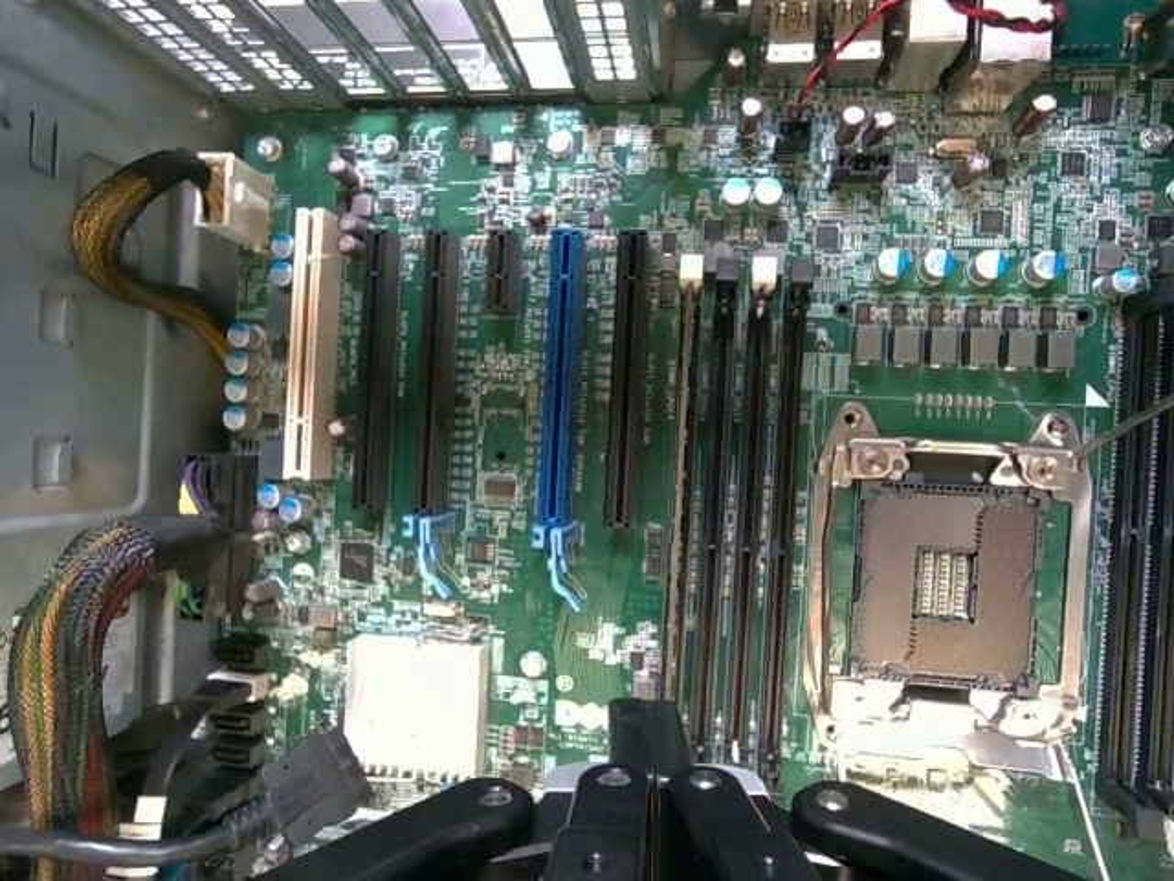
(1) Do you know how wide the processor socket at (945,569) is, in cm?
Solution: The breadth of the processor socket at (945,569) is about 7.8 cm.
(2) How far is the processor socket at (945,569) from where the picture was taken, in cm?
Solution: Relative to the camera, the processor socket at (945,569) sits at a depth of 21.1 cm.
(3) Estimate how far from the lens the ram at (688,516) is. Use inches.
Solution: The ram at (688,516) lies at roughly 8.7 in from the camera.
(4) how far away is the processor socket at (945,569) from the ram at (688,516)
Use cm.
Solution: The estimated distance from the processor socket at (945,569) to the ram at (688,516) is 7.7 cm.
